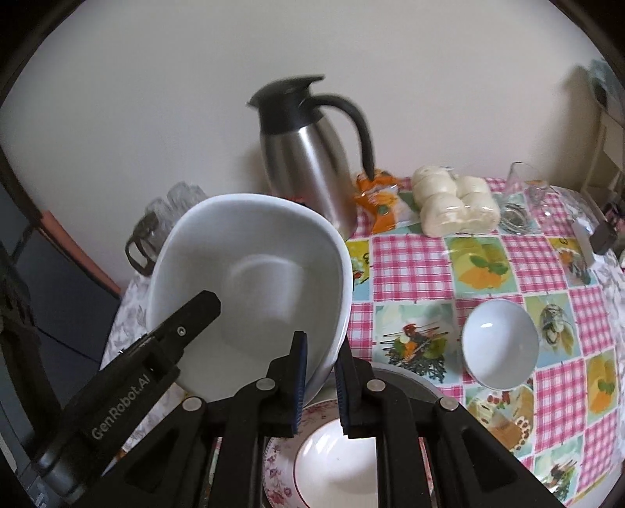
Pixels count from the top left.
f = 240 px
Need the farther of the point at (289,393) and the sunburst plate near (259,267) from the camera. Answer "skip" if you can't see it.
skip
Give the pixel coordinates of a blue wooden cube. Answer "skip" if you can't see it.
skip
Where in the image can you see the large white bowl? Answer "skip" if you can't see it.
(250,289)
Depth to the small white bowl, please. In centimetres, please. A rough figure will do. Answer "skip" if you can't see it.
24 centimetres
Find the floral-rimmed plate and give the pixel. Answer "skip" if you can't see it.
(281,473)
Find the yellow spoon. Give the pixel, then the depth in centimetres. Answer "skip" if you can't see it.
skip
